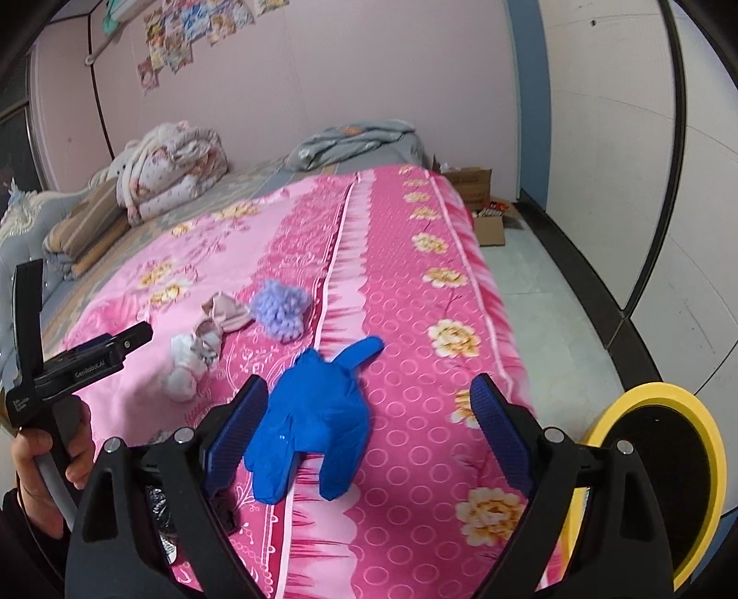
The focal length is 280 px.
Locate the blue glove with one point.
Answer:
[313, 414]

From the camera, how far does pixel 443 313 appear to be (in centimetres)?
28.8

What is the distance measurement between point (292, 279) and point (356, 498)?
274 mm

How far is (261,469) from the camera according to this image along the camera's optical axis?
0.16 m

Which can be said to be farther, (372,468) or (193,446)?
(372,468)

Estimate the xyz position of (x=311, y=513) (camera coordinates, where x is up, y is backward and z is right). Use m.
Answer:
(-0.144, -0.147, -0.040)

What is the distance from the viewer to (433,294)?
12.06 inches

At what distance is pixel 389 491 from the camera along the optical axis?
6.19 inches

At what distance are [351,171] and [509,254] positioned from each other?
0.89m

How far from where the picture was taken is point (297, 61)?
111.9cm

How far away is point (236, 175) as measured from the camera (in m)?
1.43

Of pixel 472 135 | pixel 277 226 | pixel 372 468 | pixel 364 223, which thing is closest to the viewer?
pixel 372 468

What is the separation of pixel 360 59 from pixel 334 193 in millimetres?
1172

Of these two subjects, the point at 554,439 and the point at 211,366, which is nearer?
the point at 554,439

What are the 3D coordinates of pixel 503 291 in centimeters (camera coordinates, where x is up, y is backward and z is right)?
(3.3, -111.5, 56.7)

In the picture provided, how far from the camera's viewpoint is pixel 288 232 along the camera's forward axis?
0.49 m

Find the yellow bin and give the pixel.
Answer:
(678, 468)

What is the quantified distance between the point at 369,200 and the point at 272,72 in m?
1.39

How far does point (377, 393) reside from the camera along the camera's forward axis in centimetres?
22.4
